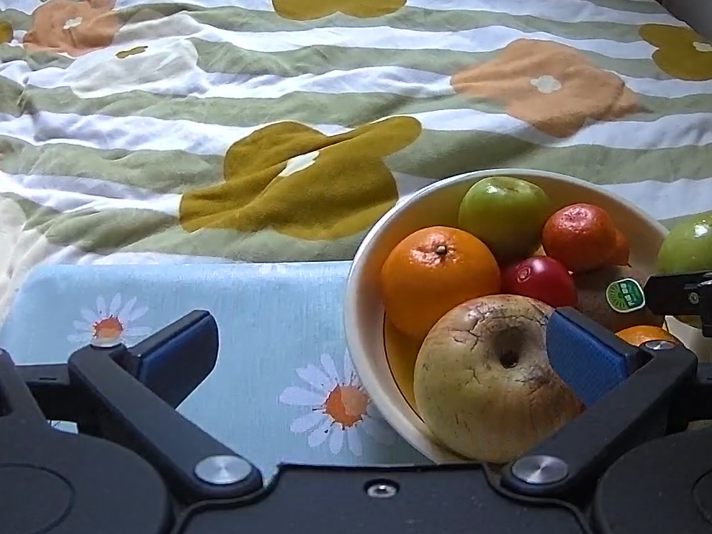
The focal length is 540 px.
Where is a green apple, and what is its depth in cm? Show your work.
Location: (504, 212)
Endpoints: (473, 185), (540, 241)
Size in pixels = sqrt((540 - 473)^2 + (241 - 185)^2) = 87 px
True size: about 4.8 cm
Distance = focal length * true size / size in pixels = 540 * 4.8 / 87 = 29.8 cm
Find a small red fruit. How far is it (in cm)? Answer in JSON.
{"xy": [540, 278], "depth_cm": 24.4}
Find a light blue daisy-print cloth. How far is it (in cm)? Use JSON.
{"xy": [284, 394], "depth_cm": 25.6}
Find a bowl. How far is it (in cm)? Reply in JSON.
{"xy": [384, 355], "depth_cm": 25.3}
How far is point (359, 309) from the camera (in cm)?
25.6
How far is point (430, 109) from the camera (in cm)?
74.6
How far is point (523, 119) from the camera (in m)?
0.715
